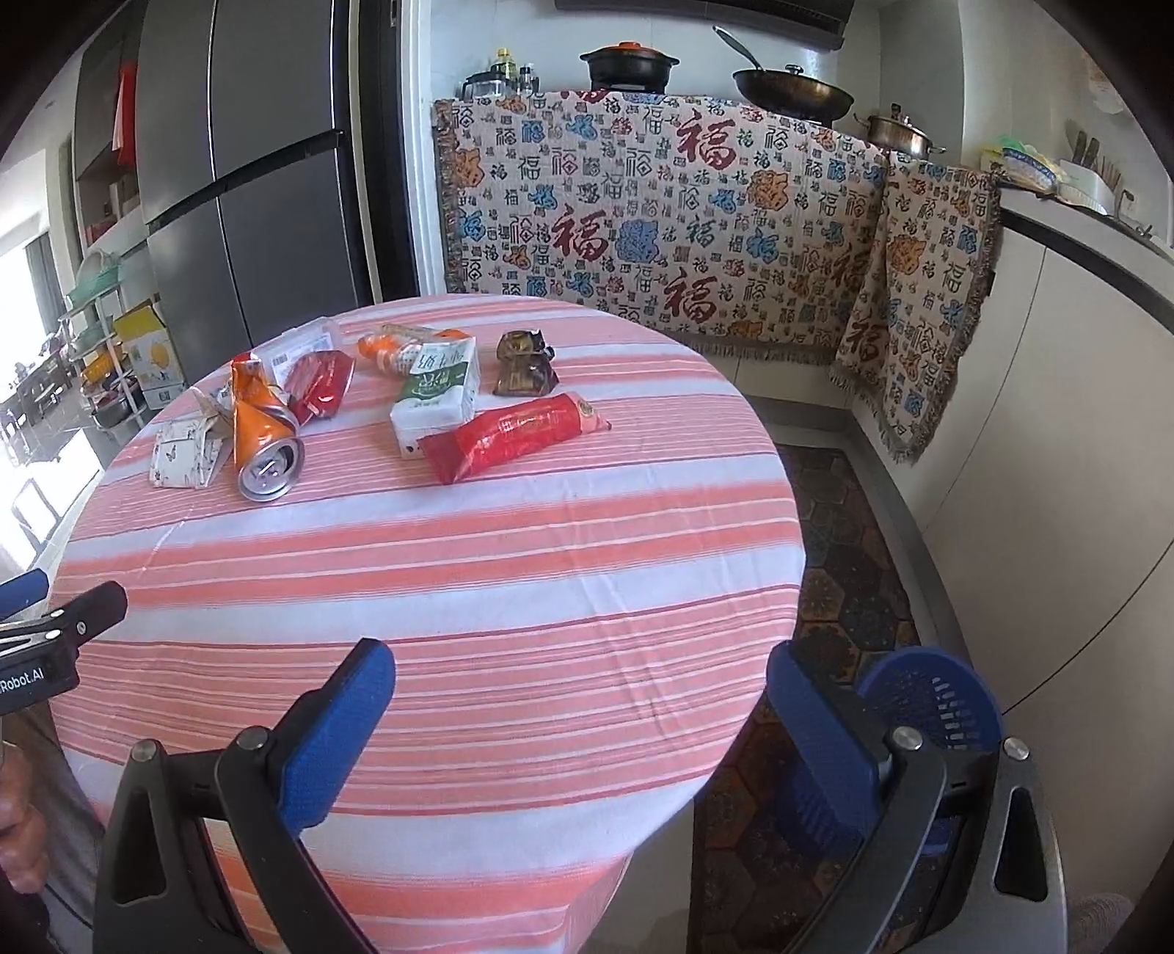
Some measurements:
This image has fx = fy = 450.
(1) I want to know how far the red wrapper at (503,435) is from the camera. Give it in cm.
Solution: 25.0
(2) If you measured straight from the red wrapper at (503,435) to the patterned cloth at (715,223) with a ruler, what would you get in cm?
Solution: 76.8
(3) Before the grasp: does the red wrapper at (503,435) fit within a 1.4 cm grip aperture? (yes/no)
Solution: No.
